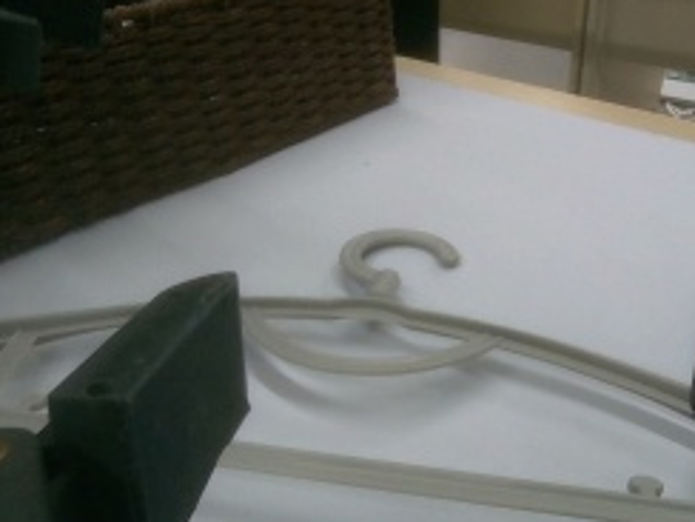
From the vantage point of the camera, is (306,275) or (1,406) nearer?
(1,406)

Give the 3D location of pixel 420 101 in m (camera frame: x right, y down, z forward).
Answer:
(0.066, -0.142, 0.549)

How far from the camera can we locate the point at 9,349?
1.018ft

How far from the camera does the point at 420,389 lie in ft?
0.87

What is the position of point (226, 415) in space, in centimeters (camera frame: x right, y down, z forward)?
(-1.7, 2.2, 9.0)

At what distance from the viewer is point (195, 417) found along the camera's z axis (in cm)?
8.0

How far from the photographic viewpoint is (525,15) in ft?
5.92

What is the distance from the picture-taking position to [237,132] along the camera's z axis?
45.5cm

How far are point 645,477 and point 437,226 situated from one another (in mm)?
196

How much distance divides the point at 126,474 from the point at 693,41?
1.81 meters

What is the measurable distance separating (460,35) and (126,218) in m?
1.83

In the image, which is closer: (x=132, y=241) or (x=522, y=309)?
(x=522, y=309)

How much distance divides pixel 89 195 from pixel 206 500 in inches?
9.41

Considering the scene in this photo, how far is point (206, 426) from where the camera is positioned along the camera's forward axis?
0.08 metres

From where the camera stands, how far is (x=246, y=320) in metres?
0.30

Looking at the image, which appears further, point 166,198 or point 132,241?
point 166,198

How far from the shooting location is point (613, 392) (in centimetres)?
25.0

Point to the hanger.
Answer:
(380, 338)
